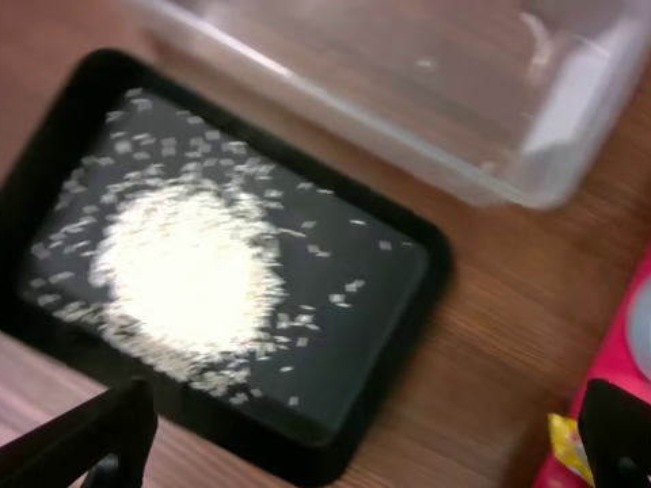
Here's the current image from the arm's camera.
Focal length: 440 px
**Question:** Estimate the left/right move needed to align the gripper with the black tray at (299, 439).
**Answer:** About 5.0 cm left.

**Question:** How far must I translate sideways so my jaws align with the yellow wrapper?
**Answer:** 14.1 cm right to line up with the yellow wrapper.

**Question:** Does pointing the jaws straight at the black tray require an upward or a downward shift in the gripper camera image?
**Answer:** Camera frame says down.

**Question:** how much further forward from the fingertips to the yellow wrapper
**Answer:** 14.7 cm ahead.

